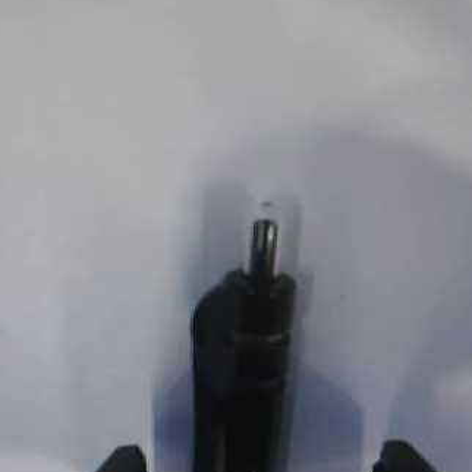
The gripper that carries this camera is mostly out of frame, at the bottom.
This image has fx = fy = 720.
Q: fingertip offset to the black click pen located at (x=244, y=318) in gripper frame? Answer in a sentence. It needs 0.1 centimeters left, 2.8 centimeters up and 0.1 centimeters back.
